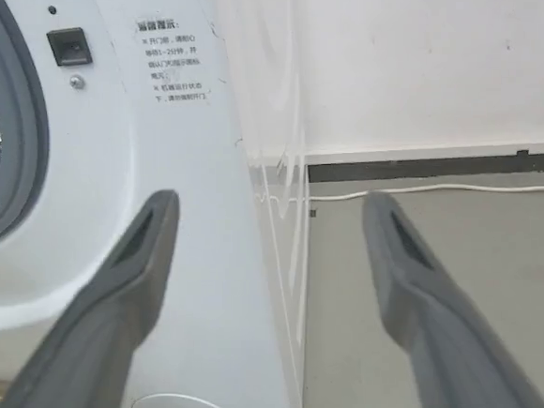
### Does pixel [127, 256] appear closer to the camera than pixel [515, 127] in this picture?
yes

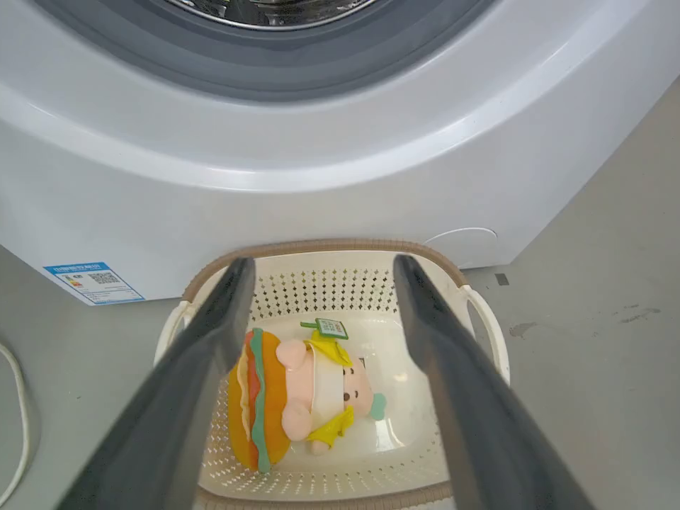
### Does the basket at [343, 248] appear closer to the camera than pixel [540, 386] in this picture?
yes

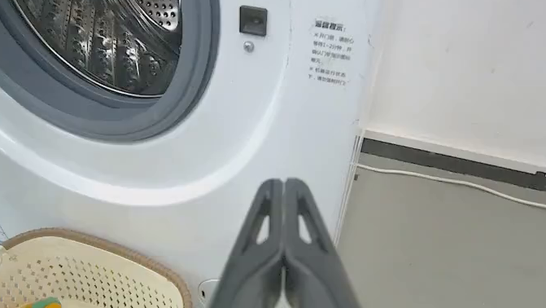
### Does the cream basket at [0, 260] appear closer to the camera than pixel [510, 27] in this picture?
yes

